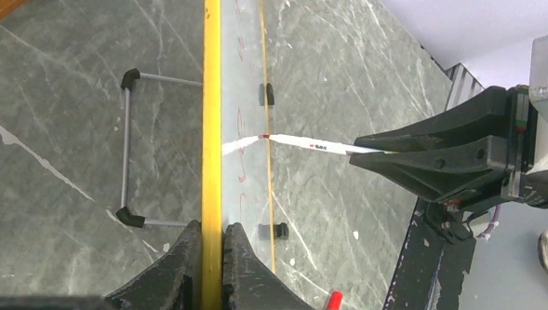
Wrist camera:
1. Of the two, pixel (448,77) and pixel (344,127), which one is farther back?
Pixel (448,77).
2. How far away does pixel (62,167) sit from the point where this was shot?
About 327 mm.
3. What's the distance to pixel (326,131) from the camera position?
About 536 mm.
4. In terms of distance from the camera, does pixel (31,48) exceed pixel (4,205)?
Yes.
